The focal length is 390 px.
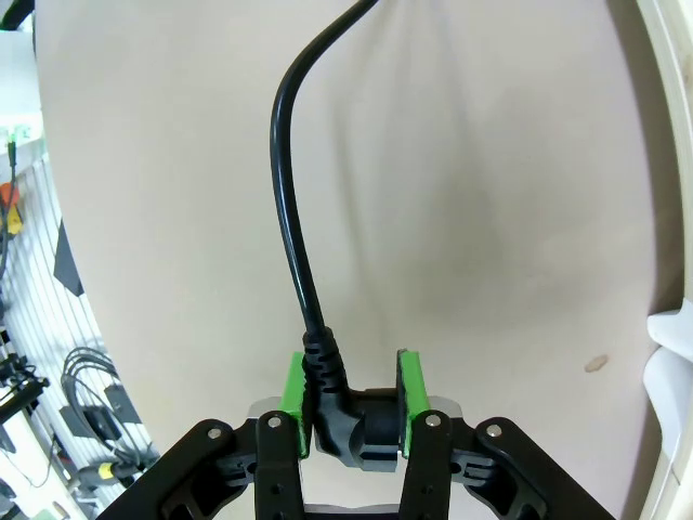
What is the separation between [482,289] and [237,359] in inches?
6.37

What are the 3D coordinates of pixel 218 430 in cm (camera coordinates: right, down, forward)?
(-3.6, 4.5, 10.0)

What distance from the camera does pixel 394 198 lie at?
20.2 cm

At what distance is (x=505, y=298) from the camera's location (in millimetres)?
203

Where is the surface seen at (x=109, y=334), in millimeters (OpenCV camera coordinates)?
(-191, 52, 275)

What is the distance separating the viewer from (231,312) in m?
0.243

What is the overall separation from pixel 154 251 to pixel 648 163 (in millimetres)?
307

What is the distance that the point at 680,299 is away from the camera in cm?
17.7

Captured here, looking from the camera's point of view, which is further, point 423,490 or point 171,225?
point 171,225

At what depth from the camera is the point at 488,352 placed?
21.4 centimetres

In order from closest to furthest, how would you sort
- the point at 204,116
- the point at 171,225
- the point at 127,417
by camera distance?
the point at 204,116
the point at 171,225
the point at 127,417

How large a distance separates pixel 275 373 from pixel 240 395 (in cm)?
3.8

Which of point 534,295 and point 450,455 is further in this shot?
point 534,295

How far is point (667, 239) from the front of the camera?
6.71 inches

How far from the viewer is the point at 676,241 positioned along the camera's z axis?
0.169m

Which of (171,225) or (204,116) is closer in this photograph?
(204,116)

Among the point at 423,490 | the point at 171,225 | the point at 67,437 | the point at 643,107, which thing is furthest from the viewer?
the point at 67,437

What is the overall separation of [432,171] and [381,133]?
0.107ft

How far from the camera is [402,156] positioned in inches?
7.65

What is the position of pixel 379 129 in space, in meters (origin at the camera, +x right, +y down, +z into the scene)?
(0.017, -0.072, 0.193)

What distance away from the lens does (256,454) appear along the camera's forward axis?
0.091 meters

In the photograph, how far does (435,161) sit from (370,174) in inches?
1.35

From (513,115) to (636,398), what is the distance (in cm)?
19.6
